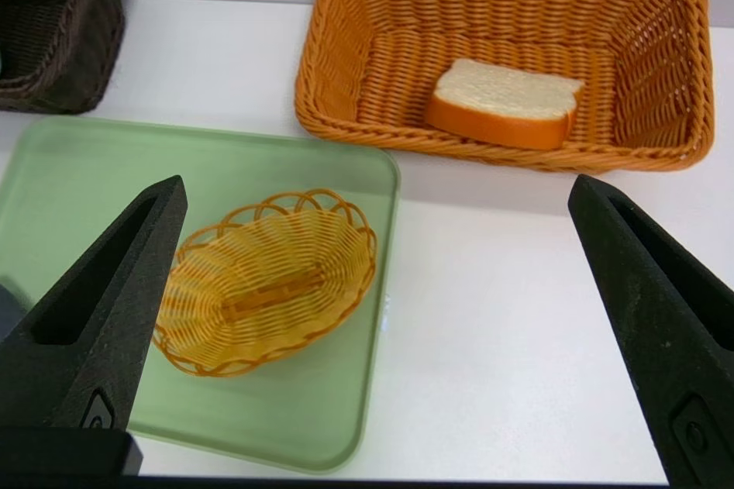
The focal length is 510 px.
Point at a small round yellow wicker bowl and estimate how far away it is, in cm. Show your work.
Position in the image: (271, 273)
Edges: (225, 217), (298, 350)
Span in the image = √((298 − 225)² + (350 − 217)²) = 152 px
Actual span ≈ 11.8 cm
Depth = focal length × actual span / span in the image = 510 × 11.8 / 152 = 39.6 cm
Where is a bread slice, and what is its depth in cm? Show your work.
Position in the image: (505, 106)
Edges: (433, 92), (572, 118)
Span in the image = √((572 − 433)² + (118 − 92)²) = 141 px
Actual span ≈ 9.5 cm
Depth = focal length × actual span / span in the image = 510 × 9.5 / 141 = 34.4 cm
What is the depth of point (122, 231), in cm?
9.6
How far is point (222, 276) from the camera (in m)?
0.409
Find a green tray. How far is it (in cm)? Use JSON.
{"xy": [278, 416], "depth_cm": 38.7}
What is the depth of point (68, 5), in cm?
42.9
